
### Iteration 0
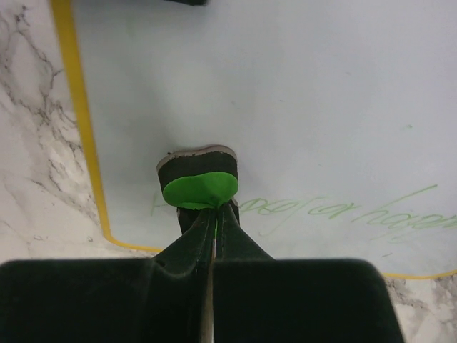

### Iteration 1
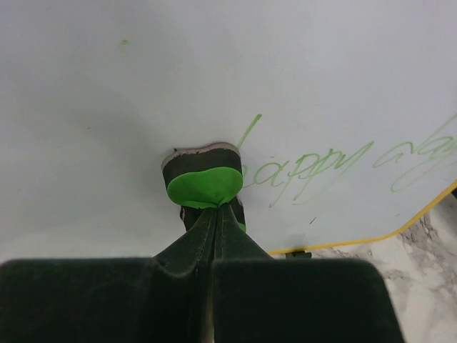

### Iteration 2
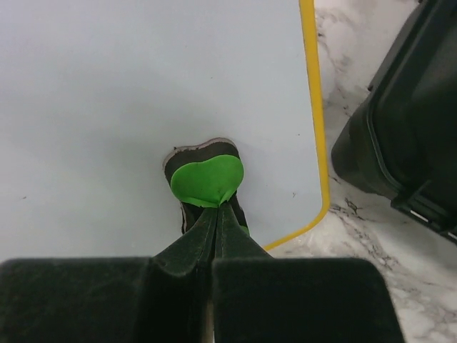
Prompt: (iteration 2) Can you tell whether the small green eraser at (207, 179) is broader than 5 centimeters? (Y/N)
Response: N

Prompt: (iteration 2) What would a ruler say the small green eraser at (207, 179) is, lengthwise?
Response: 3.5 centimeters

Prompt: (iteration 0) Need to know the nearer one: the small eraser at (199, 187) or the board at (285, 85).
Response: The board

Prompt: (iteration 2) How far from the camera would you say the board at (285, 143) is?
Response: 14.8 centimeters

